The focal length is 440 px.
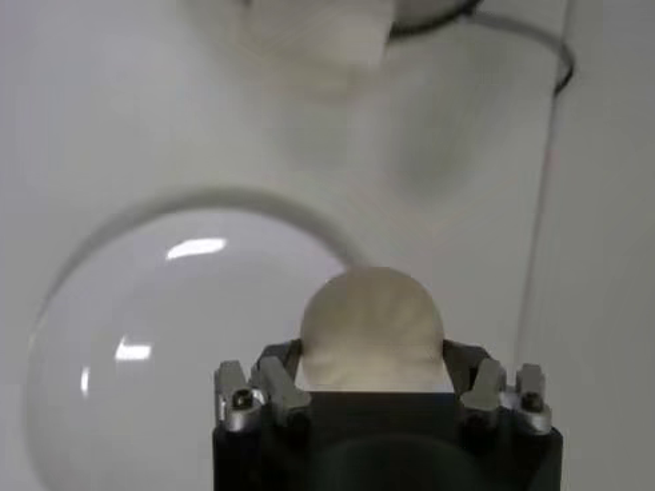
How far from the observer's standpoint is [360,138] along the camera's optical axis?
436 millimetres

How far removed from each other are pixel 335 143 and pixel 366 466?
348 mm

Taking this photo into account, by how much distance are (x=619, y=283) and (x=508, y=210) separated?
0.512 ft

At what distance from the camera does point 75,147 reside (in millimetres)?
390

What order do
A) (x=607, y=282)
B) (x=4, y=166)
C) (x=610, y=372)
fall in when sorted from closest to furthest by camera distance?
1. (x=4, y=166)
2. (x=610, y=372)
3. (x=607, y=282)

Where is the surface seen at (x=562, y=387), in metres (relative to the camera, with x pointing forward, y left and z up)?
(0.437, -0.244, -0.147)

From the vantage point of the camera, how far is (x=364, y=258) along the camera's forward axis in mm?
431

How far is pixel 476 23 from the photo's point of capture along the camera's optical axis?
0.459 metres

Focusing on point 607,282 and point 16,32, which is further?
point 607,282

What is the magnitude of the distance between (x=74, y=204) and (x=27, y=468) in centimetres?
22.6

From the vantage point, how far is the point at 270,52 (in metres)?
0.418

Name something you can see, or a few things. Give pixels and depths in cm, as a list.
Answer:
- plate (159, 374): 39.6 cm

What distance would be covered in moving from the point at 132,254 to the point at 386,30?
28.6 cm

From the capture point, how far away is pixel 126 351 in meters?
0.391

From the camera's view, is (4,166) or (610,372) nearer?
(4,166)

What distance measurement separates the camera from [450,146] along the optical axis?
0.453 m

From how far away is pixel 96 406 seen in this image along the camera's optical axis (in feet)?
1.263

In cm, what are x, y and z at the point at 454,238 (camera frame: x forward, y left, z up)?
(45.4, -13.4, 0.8)
